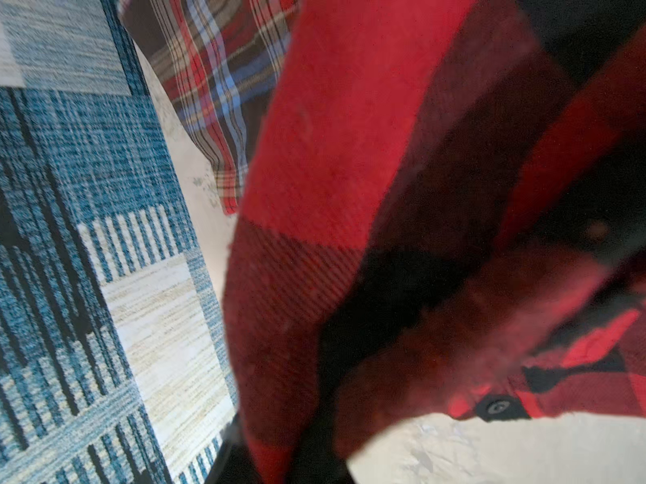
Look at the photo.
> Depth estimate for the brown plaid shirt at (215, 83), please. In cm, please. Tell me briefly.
The depth of the brown plaid shirt at (215, 83) is 20.3 centimetres.
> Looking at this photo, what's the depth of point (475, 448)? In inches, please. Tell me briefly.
Seen from the camera, point (475, 448) lies at a depth of 8.7 inches.
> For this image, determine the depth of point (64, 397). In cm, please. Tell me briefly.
The distance between the lens and point (64, 397) is 25.1 centimetres.
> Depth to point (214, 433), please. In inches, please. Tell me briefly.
The range from the camera to point (214, 433) is 15.3 inches.
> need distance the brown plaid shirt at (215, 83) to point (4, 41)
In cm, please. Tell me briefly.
The 3D distance between the brown plaid shirt at (215, 83) and point (4, 41) comes to 25.2 centimetres.
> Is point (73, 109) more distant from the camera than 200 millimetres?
Yes
